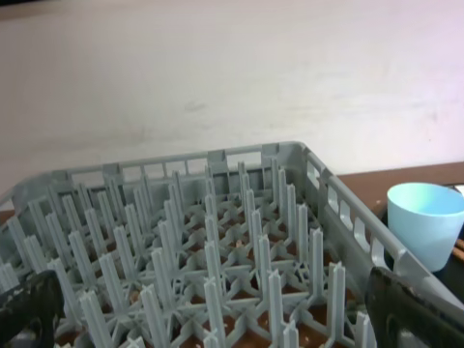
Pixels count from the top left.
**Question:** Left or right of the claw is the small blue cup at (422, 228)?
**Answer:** Right!

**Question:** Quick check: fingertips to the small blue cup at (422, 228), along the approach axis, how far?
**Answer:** 200 millimetres along the approach axis.

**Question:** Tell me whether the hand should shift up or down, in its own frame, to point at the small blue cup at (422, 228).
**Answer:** Move down.

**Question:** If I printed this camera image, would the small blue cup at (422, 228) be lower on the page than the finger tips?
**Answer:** No.

